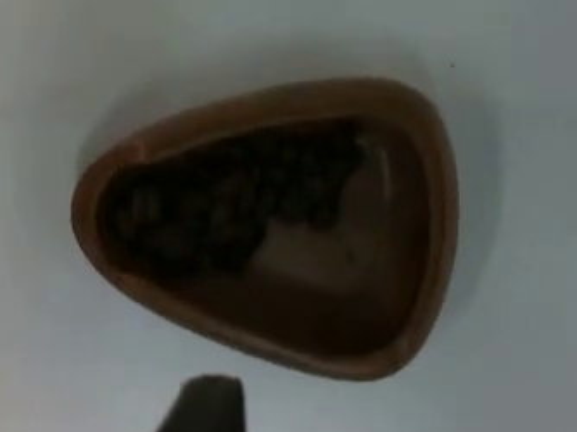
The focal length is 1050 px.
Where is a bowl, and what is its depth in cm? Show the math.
Pixel: (342, 301)
Edge pixels: (73, 228), (455, 228)
Size in pixels = 455 - 73 = 382 px
Actual size: about 9.6 cm
Depth = focal length * actual size / size in pixels = 1050 * 9.6 / 382 = 26.4 cm
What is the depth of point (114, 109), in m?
0.278
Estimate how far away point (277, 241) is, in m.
0.278
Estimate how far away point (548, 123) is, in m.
0.284
